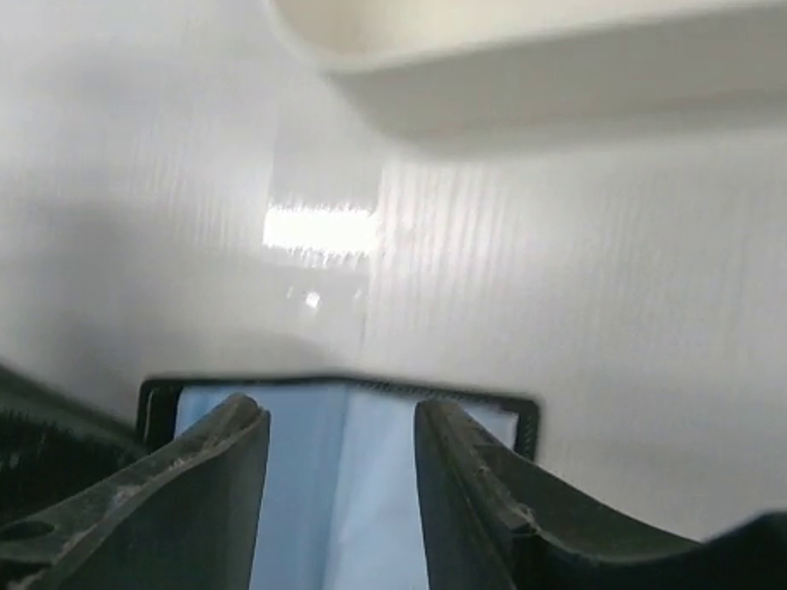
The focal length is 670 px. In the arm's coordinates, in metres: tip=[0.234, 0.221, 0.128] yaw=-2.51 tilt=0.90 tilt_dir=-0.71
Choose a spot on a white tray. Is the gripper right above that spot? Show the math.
White tray: pixel (448, 26)
Going straight down, the gripper lands at: (428, 374)
Error right in the image ≈ 0.007 m
Error up in the image ≈ 0.138 m
Image right, in the arm's axes = (cos(yaw), sin(yaw)) = (cos(-2.51), sin(-2.51)) = (-0.807, -0.590)
Image up, in the arm's axes = (-sin(yaw), cos(yaw)) = (0.590, -0.807)
Move = error right * image right + error up * image up = 0.007 * (-0.807, -0.590) + 0.138 * (0.590, -0.807) = (0.076, -0.115) m
Goal = tip + move = (0.234, 0.221) + (0.076, -0.115) = (0.310, 0.106) m
Length of the move = sqrt(0.076^2 + (-0.115)^2) = 0.138 m
Lined up (within 0.02 m)? 0.138 >= 0.02, so no
